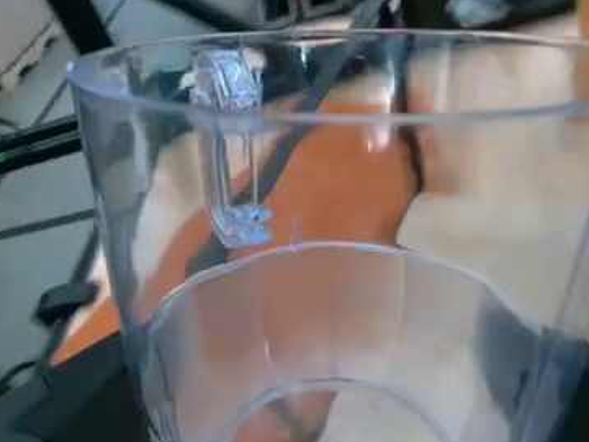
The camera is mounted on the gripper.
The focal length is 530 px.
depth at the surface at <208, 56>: 11.8 centimetres
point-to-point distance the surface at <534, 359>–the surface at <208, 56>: 9.0 centimetres
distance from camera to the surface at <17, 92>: 384.1 centimetres
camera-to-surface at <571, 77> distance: 8.7 centimetres
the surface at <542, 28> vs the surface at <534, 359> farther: the surface at <542, 28>
